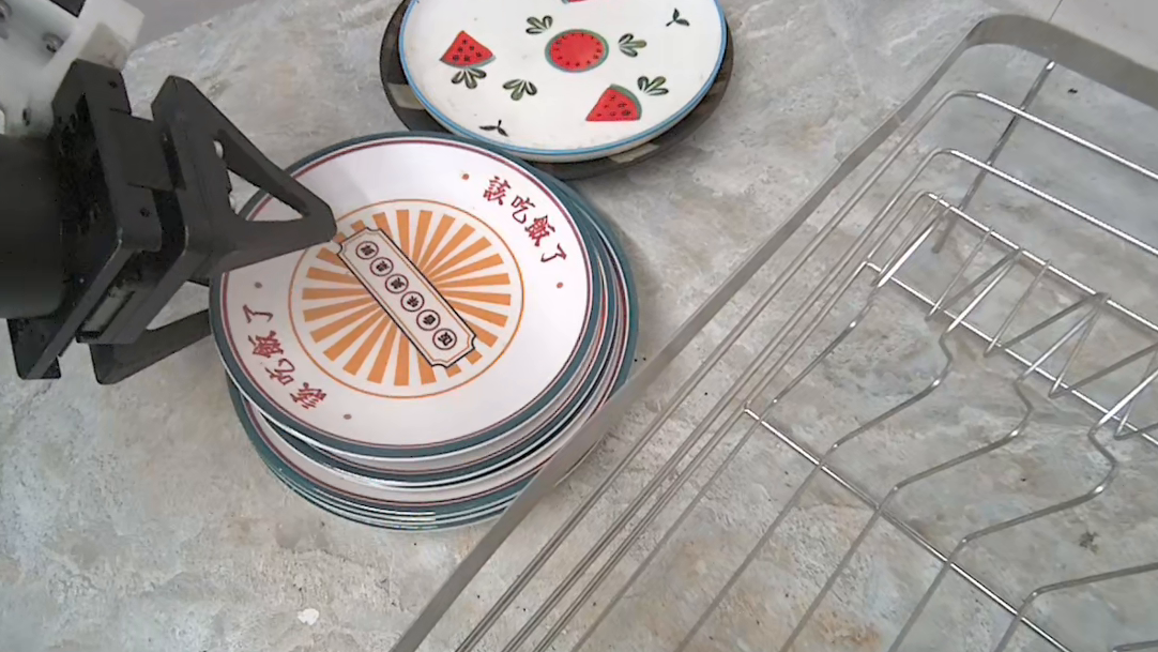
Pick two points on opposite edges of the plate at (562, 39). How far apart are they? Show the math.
Actual size ≈ 20.7 cm
Opposite edges: (402, 64), (724, 25)
Size in the image = √((724 − 402)² + (64 − 25)²) = 324 px
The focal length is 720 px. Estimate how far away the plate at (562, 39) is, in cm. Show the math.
Depth = focal length × actual size / size in the image = 720 × 20.7 / 324 = 46.0 cm
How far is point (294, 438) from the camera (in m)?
0.32
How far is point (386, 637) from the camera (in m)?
0.31
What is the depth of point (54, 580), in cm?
33.1
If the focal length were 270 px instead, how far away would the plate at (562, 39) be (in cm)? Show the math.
Depth = focal length × actual size / size in the image = 270 × 20.7 / 324 = 17.2 cm
